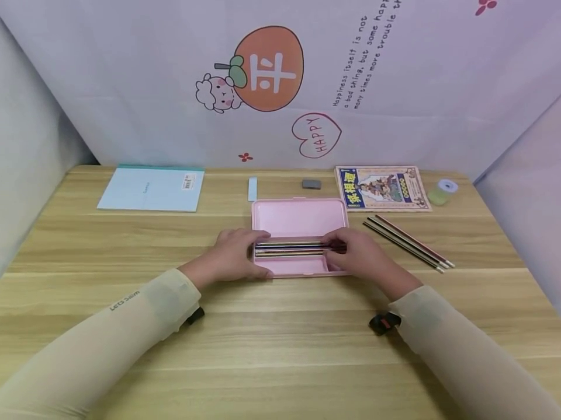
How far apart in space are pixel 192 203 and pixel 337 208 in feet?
1.042

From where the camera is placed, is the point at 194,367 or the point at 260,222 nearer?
the point at 194,367

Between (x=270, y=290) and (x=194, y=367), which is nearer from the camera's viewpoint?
(x=194, y=367)

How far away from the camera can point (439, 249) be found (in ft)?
1.934

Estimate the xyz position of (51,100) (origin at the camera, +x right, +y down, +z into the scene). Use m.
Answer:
(-0.441, -0.235, 0.523)

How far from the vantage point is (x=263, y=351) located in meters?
0.445

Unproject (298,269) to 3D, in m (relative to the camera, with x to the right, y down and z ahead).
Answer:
(0.033, 0.124, 0.520)

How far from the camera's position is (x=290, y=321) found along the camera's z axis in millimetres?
474

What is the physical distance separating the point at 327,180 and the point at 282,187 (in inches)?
4.81

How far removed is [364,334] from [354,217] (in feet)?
0.866

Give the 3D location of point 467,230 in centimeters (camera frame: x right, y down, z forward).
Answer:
(42.1, 5.1, 63.7)

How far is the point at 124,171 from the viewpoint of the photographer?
0.652 metres

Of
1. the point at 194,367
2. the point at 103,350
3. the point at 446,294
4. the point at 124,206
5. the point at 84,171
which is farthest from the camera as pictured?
the point at 84,171

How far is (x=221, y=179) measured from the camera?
672mm

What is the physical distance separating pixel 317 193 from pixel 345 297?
0.865 ft

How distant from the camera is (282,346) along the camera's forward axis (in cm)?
45.2

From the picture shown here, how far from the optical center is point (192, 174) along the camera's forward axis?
2.190 feet

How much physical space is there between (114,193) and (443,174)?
0.794 meters

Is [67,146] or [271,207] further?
[67,146]

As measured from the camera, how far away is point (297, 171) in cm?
72.5

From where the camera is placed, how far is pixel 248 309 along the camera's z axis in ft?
1.574

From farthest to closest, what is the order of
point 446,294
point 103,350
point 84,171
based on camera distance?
point 84,171
point 446,294
point 103,350

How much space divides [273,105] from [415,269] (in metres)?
0.456
